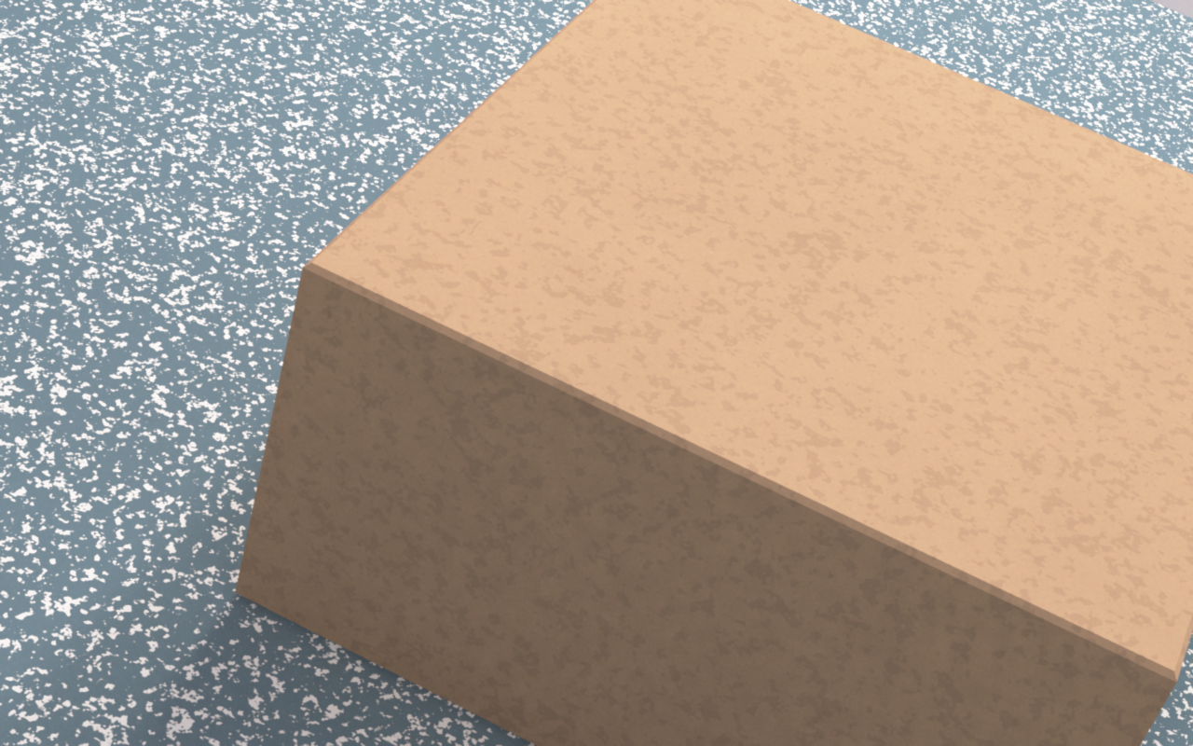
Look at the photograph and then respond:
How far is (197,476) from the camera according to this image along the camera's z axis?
350mm

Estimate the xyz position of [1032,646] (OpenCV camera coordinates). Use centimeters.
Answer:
(5.4, 3.4, 28.0)

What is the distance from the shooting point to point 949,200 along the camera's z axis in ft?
1.15

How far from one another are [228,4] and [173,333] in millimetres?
112

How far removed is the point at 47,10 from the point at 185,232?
0.07 metres

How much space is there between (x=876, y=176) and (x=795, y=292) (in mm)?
40

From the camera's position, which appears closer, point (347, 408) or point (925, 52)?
point (347, 408)

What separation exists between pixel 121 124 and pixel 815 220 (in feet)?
0.49

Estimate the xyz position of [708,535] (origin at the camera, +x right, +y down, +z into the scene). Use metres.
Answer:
(0.015, 0.021, 0.291)

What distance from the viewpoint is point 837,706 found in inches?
11.69

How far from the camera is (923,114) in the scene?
0.37 metres

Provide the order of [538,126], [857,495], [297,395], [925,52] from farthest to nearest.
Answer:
[925,52] → [538,126] → [297,395] → [857,495]

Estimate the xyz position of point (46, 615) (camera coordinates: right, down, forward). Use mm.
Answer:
(-79, 35, 320)

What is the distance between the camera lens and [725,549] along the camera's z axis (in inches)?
11.46

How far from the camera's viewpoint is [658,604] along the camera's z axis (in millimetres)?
300

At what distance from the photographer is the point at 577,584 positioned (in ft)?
1.00

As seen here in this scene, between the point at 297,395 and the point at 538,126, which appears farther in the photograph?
the point at 538,126

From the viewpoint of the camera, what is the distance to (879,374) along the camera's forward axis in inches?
12.12

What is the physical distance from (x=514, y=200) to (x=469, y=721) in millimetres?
75

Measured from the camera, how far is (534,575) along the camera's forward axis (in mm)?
307

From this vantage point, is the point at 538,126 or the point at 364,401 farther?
the point at 538,126

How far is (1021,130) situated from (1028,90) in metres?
0.15

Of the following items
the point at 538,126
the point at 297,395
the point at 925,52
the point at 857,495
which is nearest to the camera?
the point at 857,495
